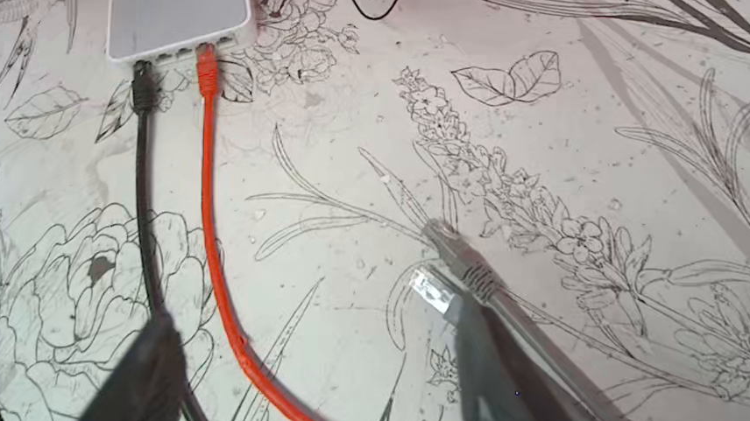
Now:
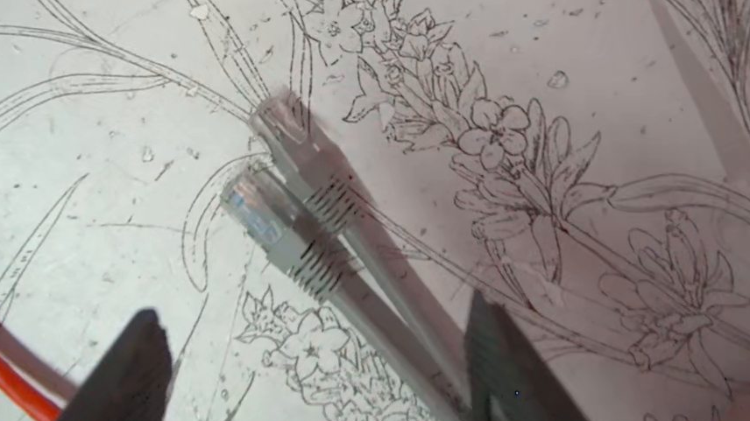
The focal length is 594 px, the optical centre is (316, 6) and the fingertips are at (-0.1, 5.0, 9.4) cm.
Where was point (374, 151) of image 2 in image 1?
[502, 254]
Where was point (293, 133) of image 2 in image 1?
[445, 240]
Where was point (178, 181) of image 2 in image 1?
[380, 279]
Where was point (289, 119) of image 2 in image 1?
[443, 233]
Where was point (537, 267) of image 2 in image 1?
[628, 327]
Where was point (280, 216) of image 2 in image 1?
[448, 287]
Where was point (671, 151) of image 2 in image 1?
[703, 245]
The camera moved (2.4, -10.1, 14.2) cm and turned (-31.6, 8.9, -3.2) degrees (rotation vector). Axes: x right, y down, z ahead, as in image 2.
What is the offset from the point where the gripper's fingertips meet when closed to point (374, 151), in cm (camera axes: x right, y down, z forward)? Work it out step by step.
In image 1: (502, 254)
Lens distortion: small
With the camera's turn undone = (502, 254) rotated by (31.6, -8.9, 3.2) degrees = (390, -84)
Parallax in y = -84 − 151 = -235 px
Pixels from centre = -84 − 6 = -90 px
Depth = (focal length × move down − pixels from centre × move ahead) / parallax = (594 × (-10.1) − (-90) × 14.2) / (-235) = (-5999.4 − (-1278)) / (-235) = -4721.4 / (-235) = 20.1 cm
Right of the camera ≈ 2.0 cm
Down from the camera ≈ 4.6 cm
Offset = (right, down, depth) − fingertips = (2.0, 4.6, 20.1) − (-0.1, 5.0, 9.4) = (2.1, -0.4, 10.7) cm
Between the fingers? no
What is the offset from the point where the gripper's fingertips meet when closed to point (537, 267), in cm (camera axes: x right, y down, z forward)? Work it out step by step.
In image 1: (628, 327)
Lens distortion: small
With the camera's turn undone = (628, 327) rotated by (31.6, -8.9, 3.2) degrees = (481, -24)
Parallax in y = -24 − 267 = -291 px
Pixels from centre = -24 − 6 = -30 px
Depth = (focal length × move down − pixels from centre × move ahead) / parallax = (594 × (-10.1) − (-30) × 14.2) / (-291) = (-5999.4 − (-426)) / (-291) = -5573.4 / (-291) = 19.2 cm
Right of the camera ≈ 7.1 cm
Down from the camera ≈ 7.9 cm
Offset = (right, down, depth) − fingertips = (7.1, 7.9, 19.2) − (-0.1, 5.0, 9.4) = (7.2, 2.9, 9.8) cm
Between the fingers? no
